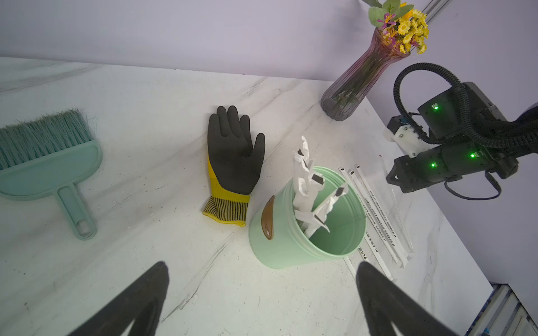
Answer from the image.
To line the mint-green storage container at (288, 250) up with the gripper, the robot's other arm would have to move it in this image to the left.
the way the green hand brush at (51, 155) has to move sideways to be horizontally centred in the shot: right.
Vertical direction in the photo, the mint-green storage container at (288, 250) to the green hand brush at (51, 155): up.
